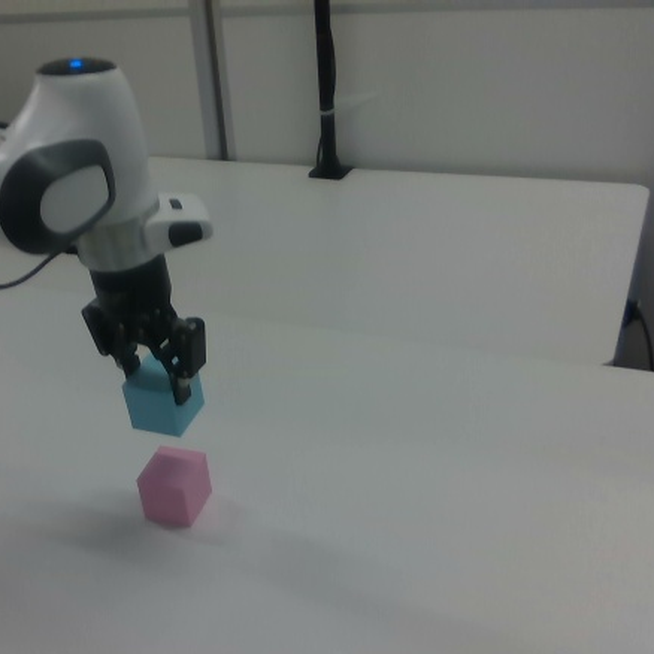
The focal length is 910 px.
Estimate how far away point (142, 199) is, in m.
0.808
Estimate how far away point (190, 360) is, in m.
0.889
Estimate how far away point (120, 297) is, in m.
0.856
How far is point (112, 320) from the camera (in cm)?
92.2
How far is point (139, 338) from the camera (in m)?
0.915
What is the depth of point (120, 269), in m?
0.861
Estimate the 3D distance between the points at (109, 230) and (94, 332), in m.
0.169
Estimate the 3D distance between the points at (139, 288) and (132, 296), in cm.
1.0
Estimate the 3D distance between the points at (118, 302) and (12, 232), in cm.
16.2
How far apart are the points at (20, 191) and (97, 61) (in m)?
0.144
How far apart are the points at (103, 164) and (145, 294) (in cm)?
15.0
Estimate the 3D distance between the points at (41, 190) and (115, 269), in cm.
16.5
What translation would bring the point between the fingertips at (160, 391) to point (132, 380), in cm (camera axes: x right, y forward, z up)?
-3.1, 0.3, 1.3
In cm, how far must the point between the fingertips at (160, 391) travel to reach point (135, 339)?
7.7
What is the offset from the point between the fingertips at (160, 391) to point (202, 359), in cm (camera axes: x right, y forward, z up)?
4.4, -5.8, 3.5
